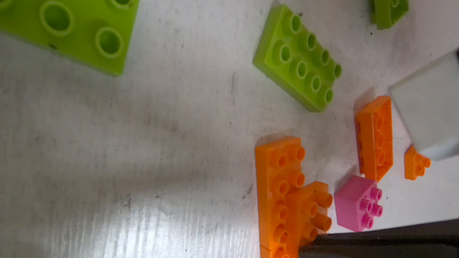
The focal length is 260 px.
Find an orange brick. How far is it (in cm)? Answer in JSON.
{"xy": [375, 116], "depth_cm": 20.7}
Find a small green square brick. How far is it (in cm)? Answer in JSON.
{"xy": [295, 62], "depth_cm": 14.1}
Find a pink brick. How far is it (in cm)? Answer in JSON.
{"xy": [357, 198], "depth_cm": 20.1}
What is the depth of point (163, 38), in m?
0.111
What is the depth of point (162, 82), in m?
0.114
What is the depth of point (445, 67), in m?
0.086
